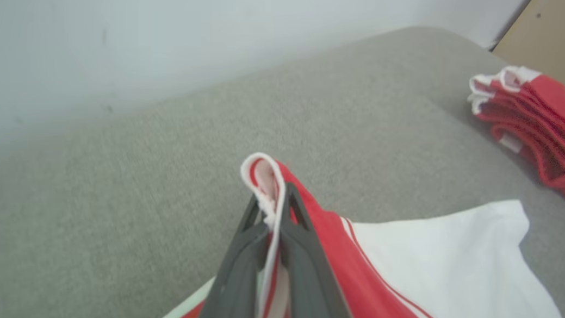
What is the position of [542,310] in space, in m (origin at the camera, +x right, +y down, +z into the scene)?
(0.155, 0.089, 0.145)

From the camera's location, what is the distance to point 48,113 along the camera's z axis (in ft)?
0.939

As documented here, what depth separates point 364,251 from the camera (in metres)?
0.152

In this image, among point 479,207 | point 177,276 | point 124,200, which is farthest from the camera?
point 479,207

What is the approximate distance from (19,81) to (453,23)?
0.898 meters

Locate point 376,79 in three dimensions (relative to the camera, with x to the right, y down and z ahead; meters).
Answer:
(0.096, -0.081, 0.278)

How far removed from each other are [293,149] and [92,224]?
0.136 metres

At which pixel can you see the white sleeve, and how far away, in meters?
[445, 270], 0.153 meters

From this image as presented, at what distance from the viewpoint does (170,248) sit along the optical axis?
135 millimetres

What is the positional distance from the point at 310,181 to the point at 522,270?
144 mm

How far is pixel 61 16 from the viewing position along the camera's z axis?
9.56 inches

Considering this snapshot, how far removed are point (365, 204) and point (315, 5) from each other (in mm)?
367

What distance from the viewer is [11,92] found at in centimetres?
25.1

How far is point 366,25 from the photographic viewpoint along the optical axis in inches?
20.94

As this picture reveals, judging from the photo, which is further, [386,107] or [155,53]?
[155,53]

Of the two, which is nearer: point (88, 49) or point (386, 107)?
point (386, 107)

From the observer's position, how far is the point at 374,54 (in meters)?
0.320

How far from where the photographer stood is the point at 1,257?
0.389ft
